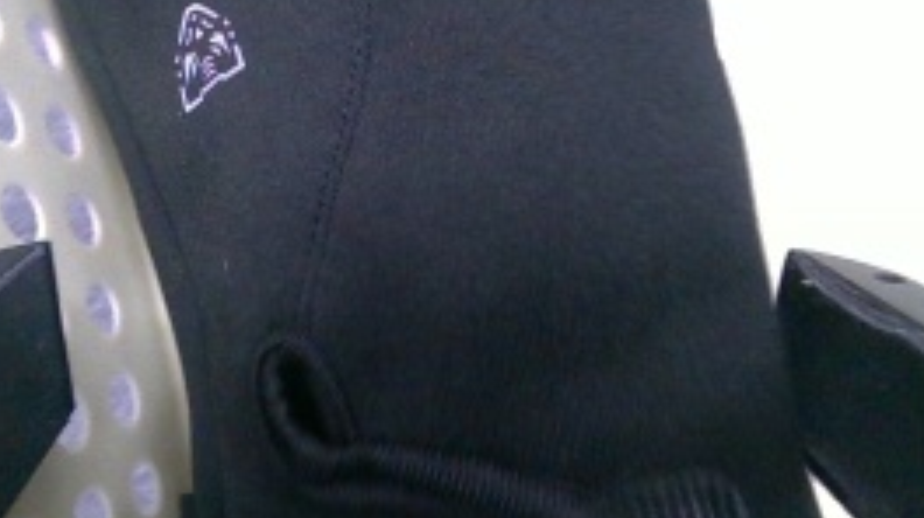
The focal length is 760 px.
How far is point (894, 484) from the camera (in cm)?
7.3
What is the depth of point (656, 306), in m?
0.086
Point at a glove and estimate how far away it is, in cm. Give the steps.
Position in the image: (404, 61)
Opposite edges: (184, 350), (753, 234)
Apparent size = sqrt((753 - 184)^2 + (350 - 234)^2) = 581 px
True size: about 7.5 cm
Depth = focal length * true size / apparent size = 760 * 7.5 / 581 = 9.8 cm
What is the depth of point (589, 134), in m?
0.088
